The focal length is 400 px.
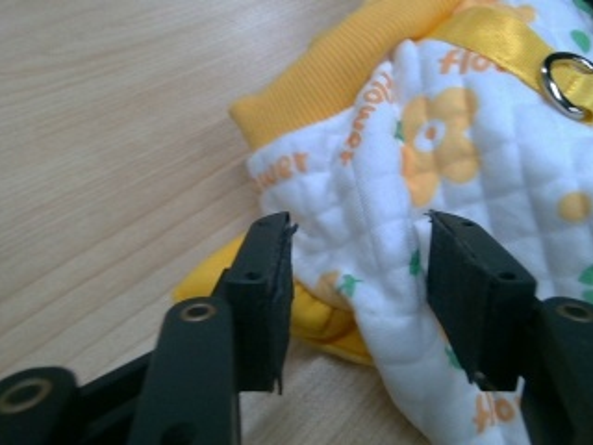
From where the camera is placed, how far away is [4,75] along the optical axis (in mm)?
178

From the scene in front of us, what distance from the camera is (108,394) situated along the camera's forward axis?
0.065 metres

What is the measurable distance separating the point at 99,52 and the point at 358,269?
162 millimetres

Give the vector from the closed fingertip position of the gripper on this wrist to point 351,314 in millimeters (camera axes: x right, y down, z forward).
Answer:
(-1, 17, -5)

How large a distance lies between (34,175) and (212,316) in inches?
4.90

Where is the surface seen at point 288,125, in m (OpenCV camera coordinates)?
(-0.002, -0.029, 0.121)

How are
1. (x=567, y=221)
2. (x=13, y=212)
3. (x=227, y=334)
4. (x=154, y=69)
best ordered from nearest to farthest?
1. (x=227, y=334)
2. (x=567, y=221)
3. (x=13, y=212)
4. (x=154, y=69)

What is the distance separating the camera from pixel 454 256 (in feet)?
0.245

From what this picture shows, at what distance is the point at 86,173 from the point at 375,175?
0.367 feet

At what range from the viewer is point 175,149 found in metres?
0.161

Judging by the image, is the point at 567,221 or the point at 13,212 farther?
the point at 13,212

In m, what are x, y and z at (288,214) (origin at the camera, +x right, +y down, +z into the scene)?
(-0.002, -0.002, 0.107)

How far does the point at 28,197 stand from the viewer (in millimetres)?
149

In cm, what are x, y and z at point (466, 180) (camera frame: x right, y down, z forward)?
(4.3, -1.0, 9.9)

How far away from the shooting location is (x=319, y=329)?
0.107 m

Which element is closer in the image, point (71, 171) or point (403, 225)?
point (403, 225)

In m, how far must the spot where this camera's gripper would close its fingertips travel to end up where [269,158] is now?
0.036

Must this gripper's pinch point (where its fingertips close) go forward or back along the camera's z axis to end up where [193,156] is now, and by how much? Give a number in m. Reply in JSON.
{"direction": "forward", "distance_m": 0.046}

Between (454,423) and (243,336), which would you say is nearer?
(243,336)

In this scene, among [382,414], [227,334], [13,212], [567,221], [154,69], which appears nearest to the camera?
[227,334]

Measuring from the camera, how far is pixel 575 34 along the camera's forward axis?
0.364 ft

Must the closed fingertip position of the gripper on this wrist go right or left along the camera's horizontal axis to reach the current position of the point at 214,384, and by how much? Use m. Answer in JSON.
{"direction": "left", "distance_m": 0.027}

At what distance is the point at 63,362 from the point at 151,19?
0.524 feet

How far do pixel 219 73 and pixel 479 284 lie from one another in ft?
0.502

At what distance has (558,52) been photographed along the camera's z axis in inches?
3.97

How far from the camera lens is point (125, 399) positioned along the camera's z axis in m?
0.066

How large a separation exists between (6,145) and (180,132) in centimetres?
6.6
